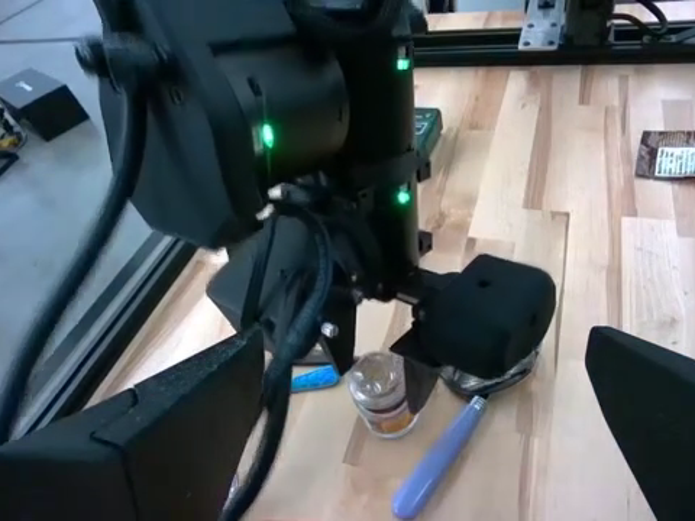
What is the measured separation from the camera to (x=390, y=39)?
18.2 cm

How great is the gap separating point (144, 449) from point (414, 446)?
27.7cm

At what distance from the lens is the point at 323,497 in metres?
0.305

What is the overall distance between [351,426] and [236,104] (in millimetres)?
260

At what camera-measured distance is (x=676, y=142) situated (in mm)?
436

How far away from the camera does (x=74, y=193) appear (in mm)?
2389

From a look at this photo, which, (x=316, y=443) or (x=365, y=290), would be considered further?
(x=316, y=443)

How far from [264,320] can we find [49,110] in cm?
318.8

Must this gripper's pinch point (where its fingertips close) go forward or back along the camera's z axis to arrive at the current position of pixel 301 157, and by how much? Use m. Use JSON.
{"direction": "forward", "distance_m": 0.050}

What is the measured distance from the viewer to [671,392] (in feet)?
0.245

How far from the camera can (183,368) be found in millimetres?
85

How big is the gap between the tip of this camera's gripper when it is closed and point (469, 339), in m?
0.093

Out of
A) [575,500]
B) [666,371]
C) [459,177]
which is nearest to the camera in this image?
[666,371]

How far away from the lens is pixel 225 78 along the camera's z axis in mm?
133

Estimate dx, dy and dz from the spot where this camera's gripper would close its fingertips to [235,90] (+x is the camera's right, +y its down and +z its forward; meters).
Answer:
(-0.050, -0.068, 0.026)

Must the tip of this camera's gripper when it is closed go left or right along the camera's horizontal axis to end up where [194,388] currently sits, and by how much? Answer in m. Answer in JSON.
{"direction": "left", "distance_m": 0.043}

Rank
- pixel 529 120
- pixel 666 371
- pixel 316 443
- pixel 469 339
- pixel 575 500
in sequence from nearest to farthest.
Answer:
pixel 666 371 → pixel 469 339 → pixel 575 500 → pixel 316 443 → pixel 529 120

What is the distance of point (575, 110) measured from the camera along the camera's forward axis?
51.8cm

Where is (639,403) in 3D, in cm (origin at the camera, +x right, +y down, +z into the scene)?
(5.5, 2.7, 8.3)

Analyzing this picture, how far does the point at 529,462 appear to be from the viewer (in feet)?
0.944

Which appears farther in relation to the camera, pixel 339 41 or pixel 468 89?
pixel 468 89

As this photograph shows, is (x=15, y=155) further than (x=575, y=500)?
Yes

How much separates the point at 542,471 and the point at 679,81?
0.486 metres

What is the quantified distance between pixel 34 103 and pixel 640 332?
3.212m

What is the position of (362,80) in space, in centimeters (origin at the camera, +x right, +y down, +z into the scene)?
(0.6, -7.1, 18.5)

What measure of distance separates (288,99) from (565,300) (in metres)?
0.297

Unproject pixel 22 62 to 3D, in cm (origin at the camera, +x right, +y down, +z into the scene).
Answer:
(-234.1, -142.8, 355.8)
